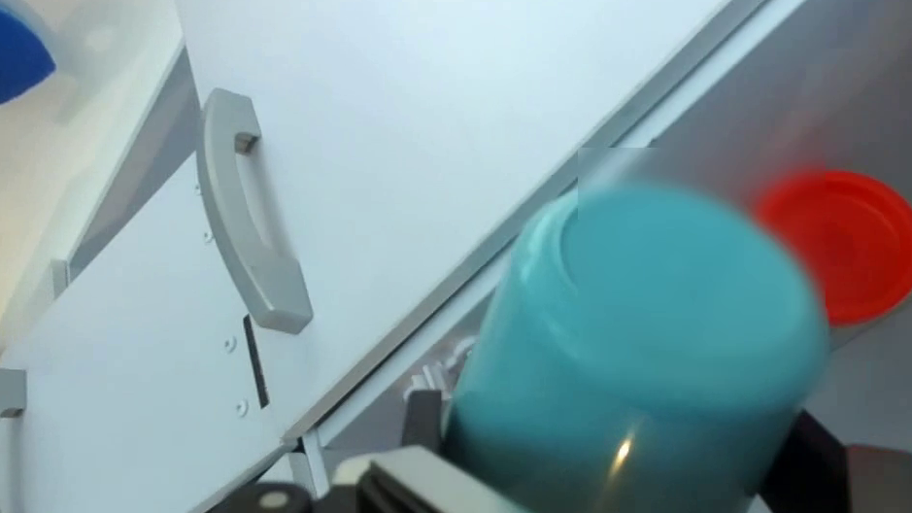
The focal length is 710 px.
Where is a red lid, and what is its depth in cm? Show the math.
Pixel: (833, 212)
Opposite edges: (806, 174), (897, 303)
Apparent span = √((897 − 806)² + (303 − 174)²) = 158 px
Actual span ≈ 4.9 cm
Distance = focal length × actual span / apparent span = 710 × 4.9 / 158 = 22.0 cm
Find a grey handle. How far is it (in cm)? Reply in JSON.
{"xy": [267, 278], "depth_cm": 26.9}
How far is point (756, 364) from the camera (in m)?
0.12
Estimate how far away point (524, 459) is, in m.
0.13
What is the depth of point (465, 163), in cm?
22.4
